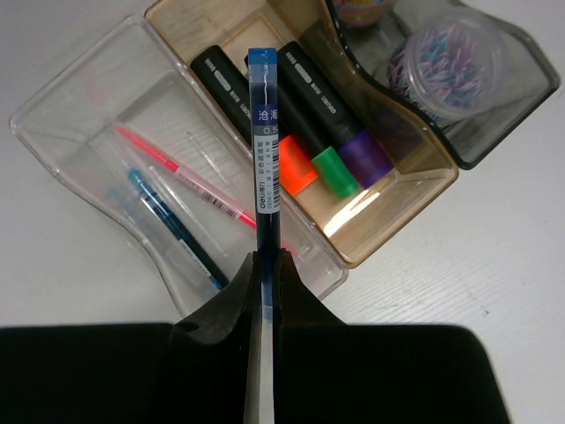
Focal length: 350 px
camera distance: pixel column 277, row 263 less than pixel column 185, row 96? yep
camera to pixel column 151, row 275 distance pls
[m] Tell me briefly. Approximately 0.229 m.
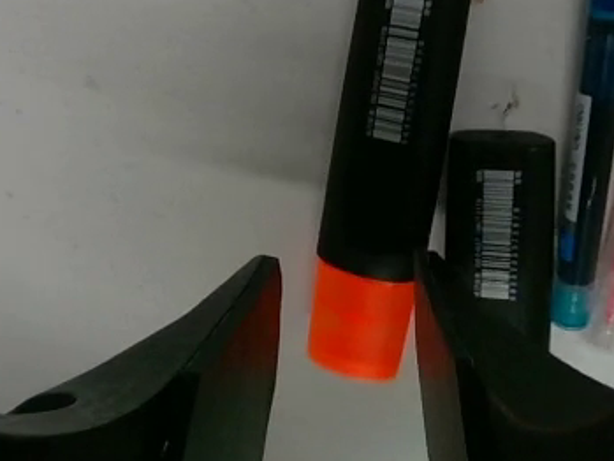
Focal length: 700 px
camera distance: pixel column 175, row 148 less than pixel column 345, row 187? nope
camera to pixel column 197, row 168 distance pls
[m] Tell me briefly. Approximately 0.193 m.
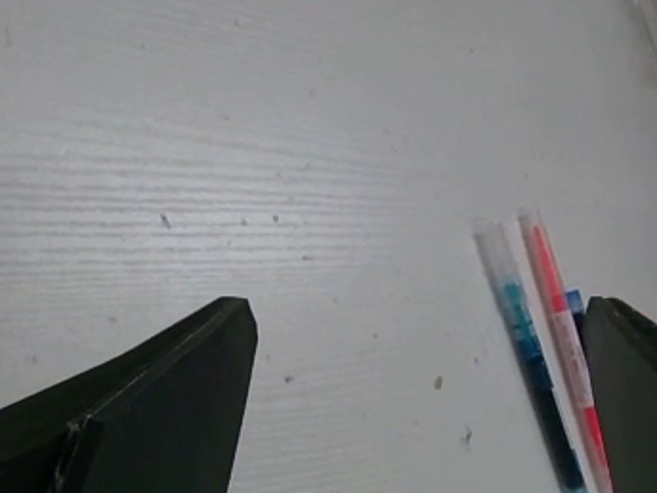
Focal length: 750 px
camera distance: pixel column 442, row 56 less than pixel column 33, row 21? nope
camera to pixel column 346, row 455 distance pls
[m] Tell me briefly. Approximately 0.287 m.
